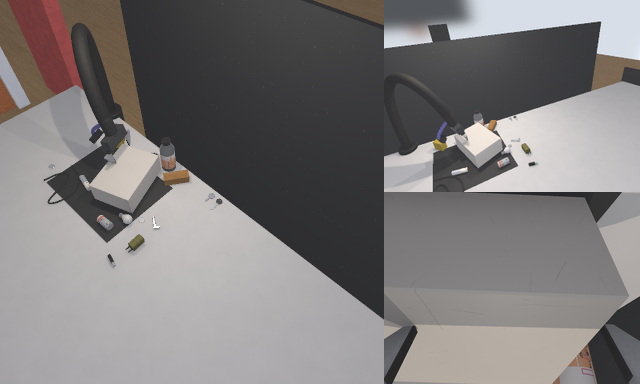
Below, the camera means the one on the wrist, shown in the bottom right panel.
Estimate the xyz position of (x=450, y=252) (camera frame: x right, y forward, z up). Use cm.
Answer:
(-2.6, 7.9, 1.5)

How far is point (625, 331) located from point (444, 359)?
577 mm

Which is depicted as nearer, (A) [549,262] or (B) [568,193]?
(A) [549,262]

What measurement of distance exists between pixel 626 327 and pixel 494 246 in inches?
23.56

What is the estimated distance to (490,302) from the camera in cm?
7.2

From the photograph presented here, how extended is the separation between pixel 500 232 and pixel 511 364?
0.089m

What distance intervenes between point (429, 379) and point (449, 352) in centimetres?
8.0

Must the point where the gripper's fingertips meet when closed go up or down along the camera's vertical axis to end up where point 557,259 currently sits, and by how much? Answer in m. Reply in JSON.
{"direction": "up", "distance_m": 0.031}

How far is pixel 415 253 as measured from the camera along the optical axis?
7.8cm

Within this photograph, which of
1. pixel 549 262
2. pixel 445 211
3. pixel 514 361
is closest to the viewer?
pixel 549 262

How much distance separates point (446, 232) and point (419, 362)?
9.6cm

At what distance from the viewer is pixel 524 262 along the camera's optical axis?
7.7 cm

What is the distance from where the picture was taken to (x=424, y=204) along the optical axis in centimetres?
10.2

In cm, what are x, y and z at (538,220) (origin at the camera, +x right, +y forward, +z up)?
(1.3, 9.7, 3.5)

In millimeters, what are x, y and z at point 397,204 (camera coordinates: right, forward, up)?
(-62, 102, 45)

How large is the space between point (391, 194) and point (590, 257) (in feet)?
0.372

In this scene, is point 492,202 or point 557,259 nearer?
point 557,259

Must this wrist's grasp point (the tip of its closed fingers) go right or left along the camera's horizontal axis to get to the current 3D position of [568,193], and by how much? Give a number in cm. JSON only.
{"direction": "right", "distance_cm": 3.5}

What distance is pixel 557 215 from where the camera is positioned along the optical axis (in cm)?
10.0

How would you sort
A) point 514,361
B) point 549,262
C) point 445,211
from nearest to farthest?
point 549,262
point 445,211
point 514,361

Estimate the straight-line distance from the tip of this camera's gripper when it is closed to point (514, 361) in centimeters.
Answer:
4.7

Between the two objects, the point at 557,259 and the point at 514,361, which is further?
the point at 514,361

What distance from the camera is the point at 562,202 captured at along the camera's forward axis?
0.109 m

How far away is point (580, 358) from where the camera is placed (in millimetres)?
193

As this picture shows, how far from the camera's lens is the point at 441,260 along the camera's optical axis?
0.076 m

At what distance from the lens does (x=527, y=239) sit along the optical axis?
0.283 feet

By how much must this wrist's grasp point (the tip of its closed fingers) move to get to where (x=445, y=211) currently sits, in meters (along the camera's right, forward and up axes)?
(-0.033, 0.009, 0.059)
